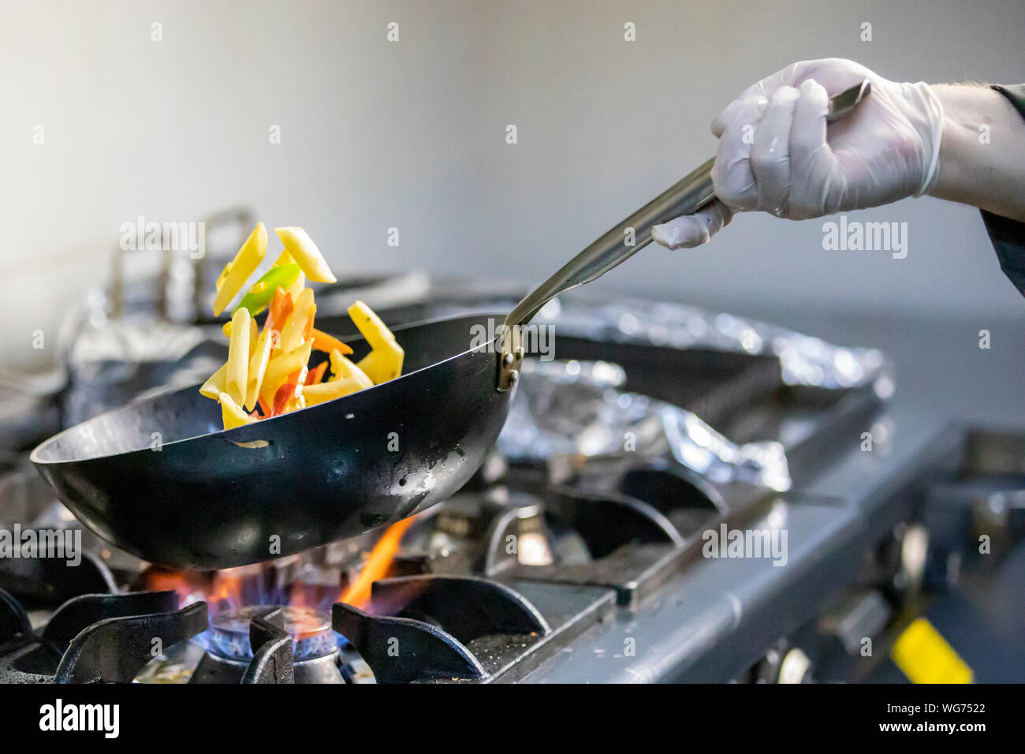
1. Looking at the picture, what's the actual width of the yellow pasta piece near (238, 357)? Answer in cm.
1.1 centimeters
2. What is the true 3D distance from the burner cap near (296, 625) to the wok near (327, 443)? Answer in cm.
13.5 centimeters
3. how long is the burner cap near (296, 625)
Answer in cm.
6.9 centimeters
4. How big is the wok near (327, 443) along its longest side? Answer in cm.
45.5 centimeters
